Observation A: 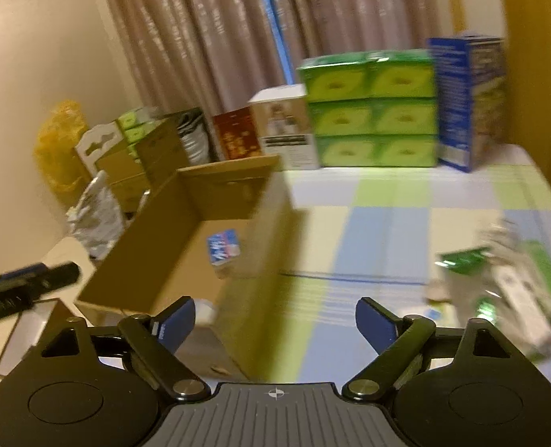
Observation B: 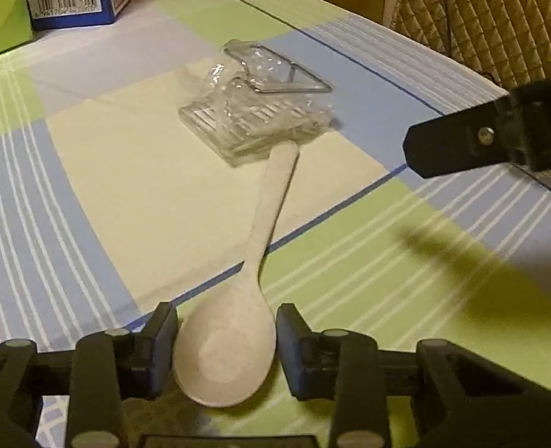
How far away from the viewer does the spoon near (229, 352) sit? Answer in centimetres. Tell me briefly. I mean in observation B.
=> Looks like 14.4 centimetres.
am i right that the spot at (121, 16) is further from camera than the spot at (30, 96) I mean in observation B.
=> yes
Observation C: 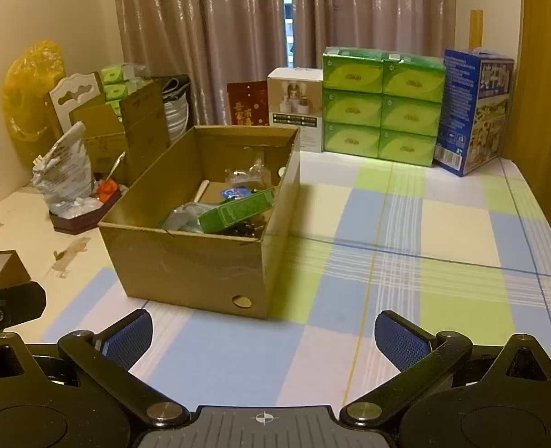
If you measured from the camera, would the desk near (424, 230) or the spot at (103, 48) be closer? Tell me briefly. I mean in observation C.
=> The desk near (424, 230), I think.
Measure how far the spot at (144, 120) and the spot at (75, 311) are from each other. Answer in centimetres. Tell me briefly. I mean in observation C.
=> Straight line: 108.9 centimetres.
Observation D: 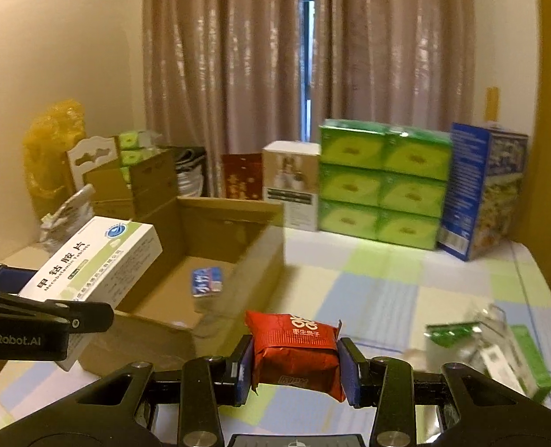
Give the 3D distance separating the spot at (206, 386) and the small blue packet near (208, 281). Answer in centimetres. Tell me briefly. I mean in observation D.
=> roughly 44.0 centimetres
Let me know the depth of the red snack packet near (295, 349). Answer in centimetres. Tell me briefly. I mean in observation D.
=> 11.8 centimetres or so.
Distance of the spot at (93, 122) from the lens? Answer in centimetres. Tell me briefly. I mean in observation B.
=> Maybe 25.5 centimetres.
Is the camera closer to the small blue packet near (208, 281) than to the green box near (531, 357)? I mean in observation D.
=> no
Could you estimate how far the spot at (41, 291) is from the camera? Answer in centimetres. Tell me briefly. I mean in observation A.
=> Somewhere near 15.5 centimetres.
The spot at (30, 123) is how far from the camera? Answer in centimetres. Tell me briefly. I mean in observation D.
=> 126.6 centimetres from the camera.
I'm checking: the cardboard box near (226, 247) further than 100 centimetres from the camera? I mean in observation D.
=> no
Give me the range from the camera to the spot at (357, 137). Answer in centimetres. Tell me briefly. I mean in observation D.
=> Somewhere near 61.3 centimetres.
